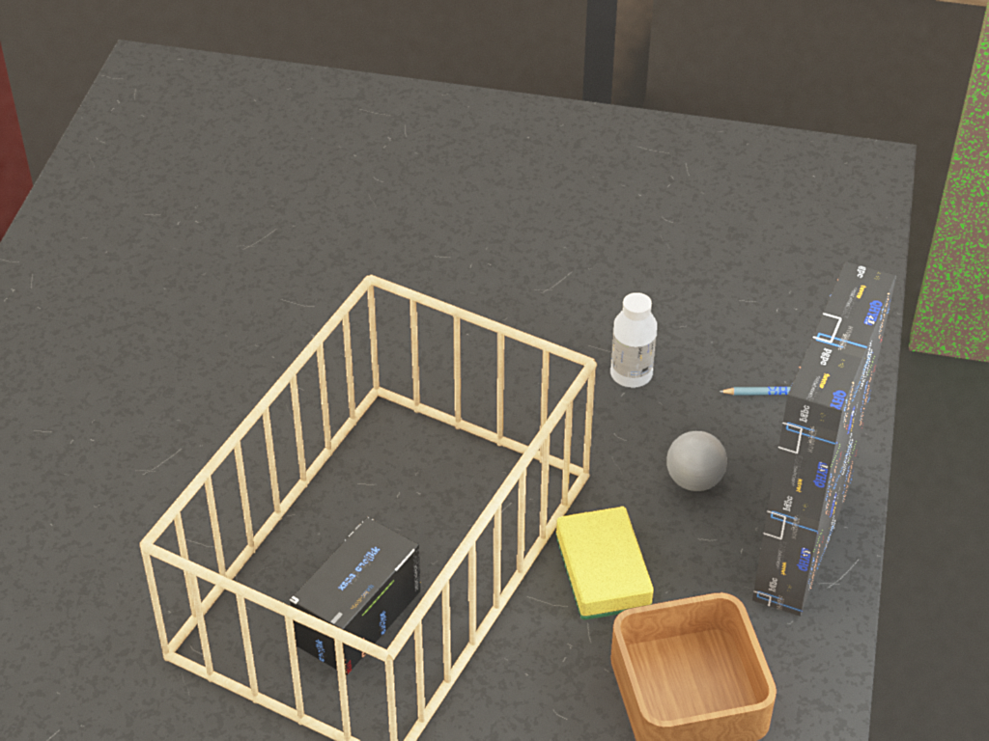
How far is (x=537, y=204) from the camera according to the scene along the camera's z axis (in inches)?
90.84

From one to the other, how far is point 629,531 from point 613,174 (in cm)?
60.0

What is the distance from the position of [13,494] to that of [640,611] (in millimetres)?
681

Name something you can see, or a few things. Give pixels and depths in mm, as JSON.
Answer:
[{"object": "ball", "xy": [696, 460], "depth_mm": 1943}, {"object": "box", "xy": [822, 436], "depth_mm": 1686}]

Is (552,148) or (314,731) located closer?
(314,731)

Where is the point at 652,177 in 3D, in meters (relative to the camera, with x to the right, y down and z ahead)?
(0.198, -0.243, 2.344)

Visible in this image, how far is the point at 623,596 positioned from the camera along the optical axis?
185.5 cm

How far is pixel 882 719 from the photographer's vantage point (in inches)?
112.32

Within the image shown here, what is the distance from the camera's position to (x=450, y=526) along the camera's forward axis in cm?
195.3

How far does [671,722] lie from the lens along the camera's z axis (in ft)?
5.66

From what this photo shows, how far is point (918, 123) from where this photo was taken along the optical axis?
3857 millimetres

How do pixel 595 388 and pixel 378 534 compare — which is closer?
pixel 378 534

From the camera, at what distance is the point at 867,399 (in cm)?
188.5

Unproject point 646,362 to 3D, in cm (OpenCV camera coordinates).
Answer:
(16.8, -0.9, 207.0)

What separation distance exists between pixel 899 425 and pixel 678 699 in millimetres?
1580

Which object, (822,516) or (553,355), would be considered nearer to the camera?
(822,516)

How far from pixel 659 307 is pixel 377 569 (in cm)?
54.7

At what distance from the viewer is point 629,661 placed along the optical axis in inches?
69.69
